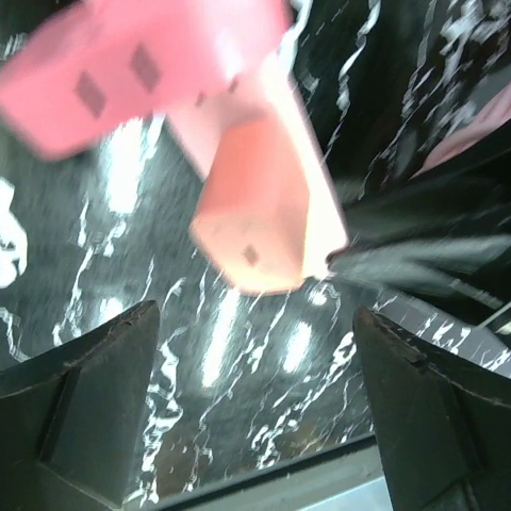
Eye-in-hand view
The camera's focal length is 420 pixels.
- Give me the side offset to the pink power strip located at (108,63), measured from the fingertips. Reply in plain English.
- Estimate: 1.1 in to the left.
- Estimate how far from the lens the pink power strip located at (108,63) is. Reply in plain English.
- Maybe 3.1 in.
